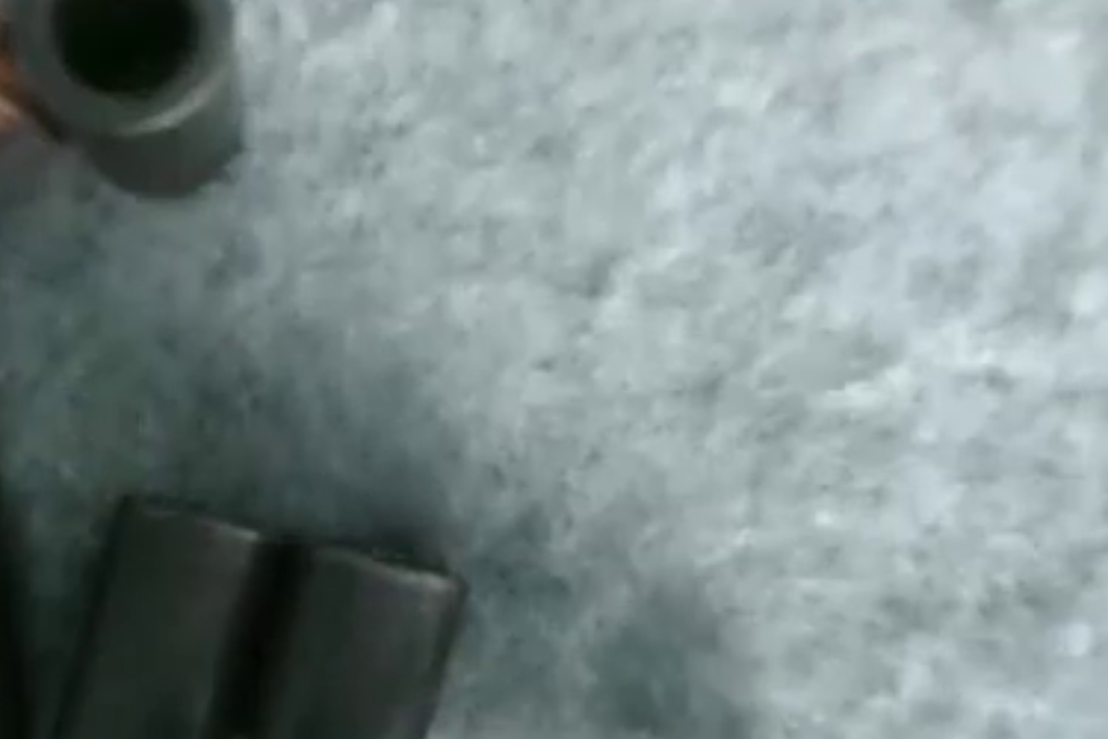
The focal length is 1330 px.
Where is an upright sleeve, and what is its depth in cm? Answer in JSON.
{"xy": [163, 119], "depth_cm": 11.1}
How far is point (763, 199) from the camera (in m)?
0.13
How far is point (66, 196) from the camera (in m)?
0.14
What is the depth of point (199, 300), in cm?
13.8
